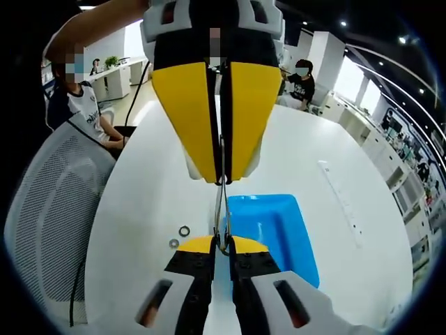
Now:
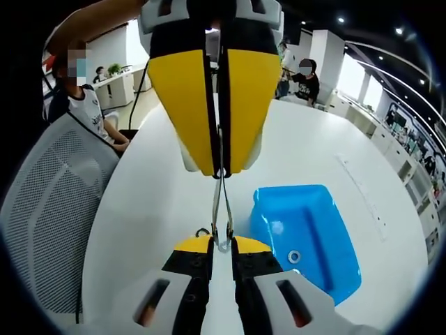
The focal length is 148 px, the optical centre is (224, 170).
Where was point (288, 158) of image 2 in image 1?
[268, 166]
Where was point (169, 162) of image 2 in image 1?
[160, 167]
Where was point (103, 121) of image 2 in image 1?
[99, 117]
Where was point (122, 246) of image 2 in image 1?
[120, 239]
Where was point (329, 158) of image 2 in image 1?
[310, 166]
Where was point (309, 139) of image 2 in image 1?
[293, 145]
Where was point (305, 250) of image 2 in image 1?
[272, 250]
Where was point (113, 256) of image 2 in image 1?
[112, 248]
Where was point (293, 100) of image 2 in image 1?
[288, 100]
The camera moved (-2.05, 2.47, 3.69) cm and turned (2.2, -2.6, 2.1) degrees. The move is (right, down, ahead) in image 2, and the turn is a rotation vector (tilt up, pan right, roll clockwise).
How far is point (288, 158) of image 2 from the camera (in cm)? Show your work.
Same point in image 1: (268, 166)
Lens distortion: too large to triangulate
Estimated depth ≈ 31.1 cm
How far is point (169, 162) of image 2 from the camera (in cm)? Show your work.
Same point in image 1: (160, 167)
Lens distortion: too large to triangulate
Estimated depth ≈ 27.0 cm
